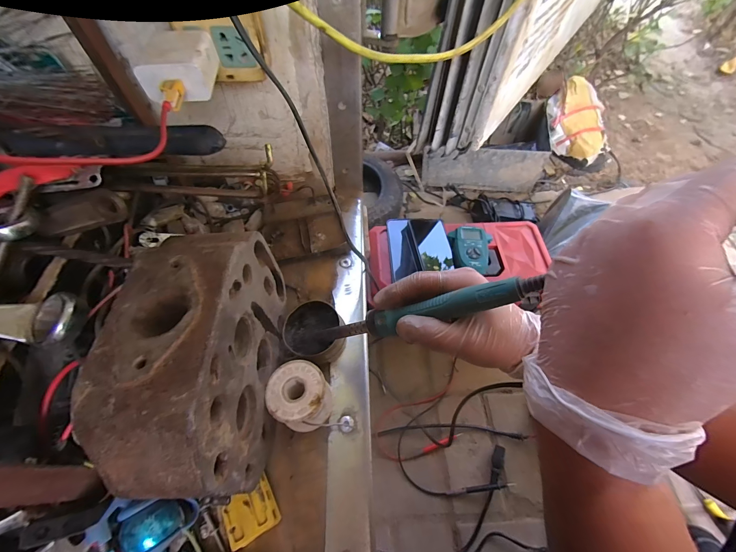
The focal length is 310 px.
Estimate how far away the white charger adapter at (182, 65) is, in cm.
27.6
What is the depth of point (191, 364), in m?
0.219
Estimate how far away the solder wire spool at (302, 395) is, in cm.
30.3
